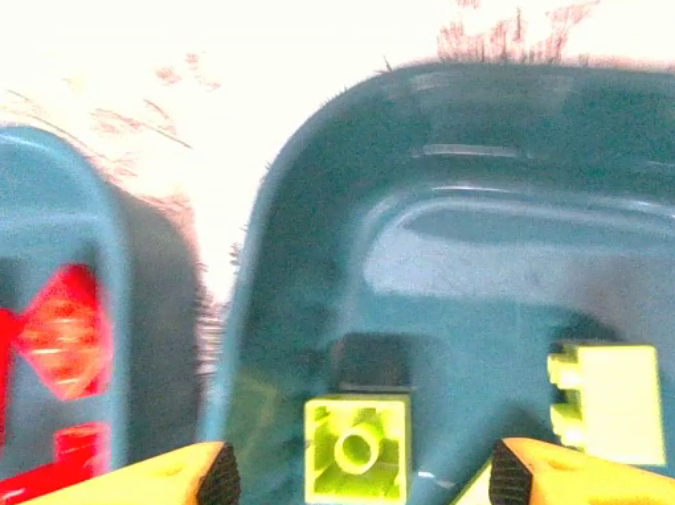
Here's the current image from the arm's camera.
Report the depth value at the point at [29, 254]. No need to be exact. Around 0.23 meters.
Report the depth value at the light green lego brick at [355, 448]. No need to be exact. Around 0.17 meters.
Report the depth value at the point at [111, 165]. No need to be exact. Around 0.23 meters.
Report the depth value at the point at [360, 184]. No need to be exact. Around 0.17 meters.
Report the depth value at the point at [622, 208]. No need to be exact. Around 0.17 meters.
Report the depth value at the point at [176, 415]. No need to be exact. Around 0.17 meters.
